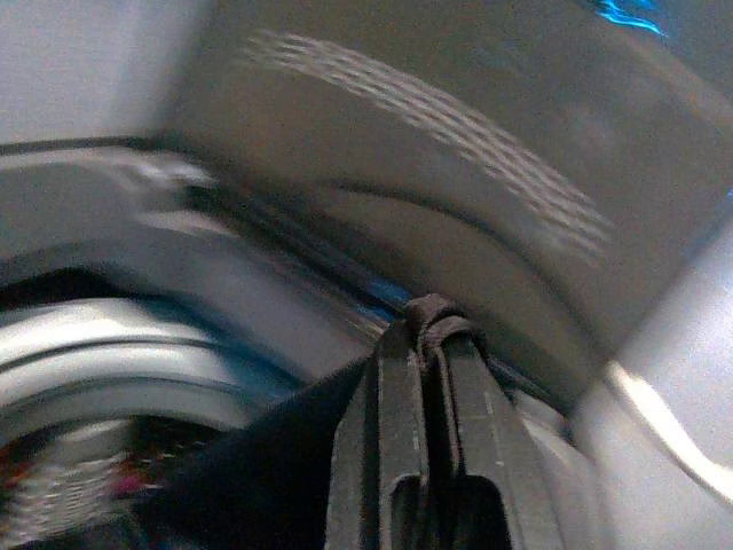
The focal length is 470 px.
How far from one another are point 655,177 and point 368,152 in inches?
7.14

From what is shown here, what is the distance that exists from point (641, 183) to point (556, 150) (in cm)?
5.5

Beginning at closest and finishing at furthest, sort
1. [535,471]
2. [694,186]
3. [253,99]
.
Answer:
1. [535,471]
2. [694,186]
3. [253,99]

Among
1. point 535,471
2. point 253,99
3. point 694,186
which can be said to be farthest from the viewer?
point 253,99

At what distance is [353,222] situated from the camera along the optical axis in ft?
1.116

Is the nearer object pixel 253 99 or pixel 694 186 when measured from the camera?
pixel 694 186

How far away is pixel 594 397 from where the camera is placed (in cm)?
31.4

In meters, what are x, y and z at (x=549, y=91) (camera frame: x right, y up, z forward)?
(0.112, 0.108, 0.284)

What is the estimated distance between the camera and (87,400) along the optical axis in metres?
0.404

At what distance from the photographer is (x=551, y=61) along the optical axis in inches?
10.96

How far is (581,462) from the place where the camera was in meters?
0.312

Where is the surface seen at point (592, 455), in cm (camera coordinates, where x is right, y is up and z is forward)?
(15.7, -13.1, 32.0)

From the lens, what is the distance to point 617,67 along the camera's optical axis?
270 millimetres

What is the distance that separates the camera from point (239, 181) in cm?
35.0

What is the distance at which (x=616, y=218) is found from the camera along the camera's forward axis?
0.291 meters

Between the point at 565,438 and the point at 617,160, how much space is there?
7.40 inches

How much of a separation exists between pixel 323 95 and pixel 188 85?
99mm

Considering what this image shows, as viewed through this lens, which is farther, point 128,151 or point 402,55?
point 128,151

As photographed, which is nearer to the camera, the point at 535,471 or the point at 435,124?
the point at 535,471

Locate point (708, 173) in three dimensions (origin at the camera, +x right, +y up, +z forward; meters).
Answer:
(0.201, 0.055, 0.272)

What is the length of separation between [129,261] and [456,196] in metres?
0.243

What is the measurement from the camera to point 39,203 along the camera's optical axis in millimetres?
305

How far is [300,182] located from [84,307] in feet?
0.679
